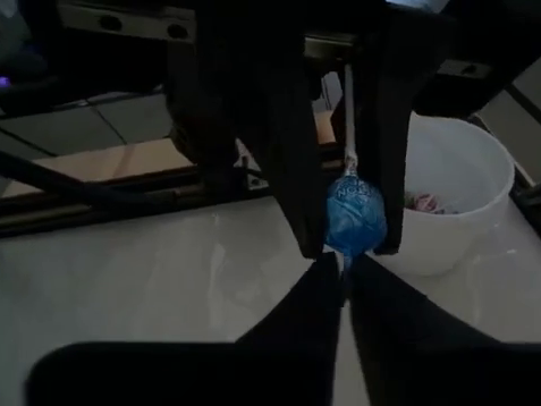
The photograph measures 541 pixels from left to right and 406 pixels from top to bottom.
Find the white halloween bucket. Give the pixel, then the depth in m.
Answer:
(456, 193), 0.400 m

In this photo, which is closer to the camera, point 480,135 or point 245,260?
point 480,135

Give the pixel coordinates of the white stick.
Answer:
(348, 112)

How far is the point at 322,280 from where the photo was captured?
8.4 centimetres

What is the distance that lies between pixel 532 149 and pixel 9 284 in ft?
6.563

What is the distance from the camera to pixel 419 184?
426mm

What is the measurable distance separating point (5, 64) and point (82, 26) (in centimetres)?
77.7

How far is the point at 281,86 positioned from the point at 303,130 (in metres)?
0.015

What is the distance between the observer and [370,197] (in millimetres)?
109

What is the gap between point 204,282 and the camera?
431 mm

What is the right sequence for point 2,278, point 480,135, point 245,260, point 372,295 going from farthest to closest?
1. point 2,278
2. point 245,260
3. point 480,135
4. point 372,295

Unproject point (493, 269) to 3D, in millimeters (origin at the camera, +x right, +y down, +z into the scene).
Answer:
(239, 71, 368)

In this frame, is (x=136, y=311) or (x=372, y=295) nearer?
(x=372, y=295)

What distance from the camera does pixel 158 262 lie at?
465 mm

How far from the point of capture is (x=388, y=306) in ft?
0.230

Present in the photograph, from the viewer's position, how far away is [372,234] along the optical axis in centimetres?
10.7

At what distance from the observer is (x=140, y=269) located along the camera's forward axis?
1.519 feet

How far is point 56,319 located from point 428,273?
0.411m

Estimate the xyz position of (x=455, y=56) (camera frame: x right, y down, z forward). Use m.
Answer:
(0.075, -0.059, 0.141)
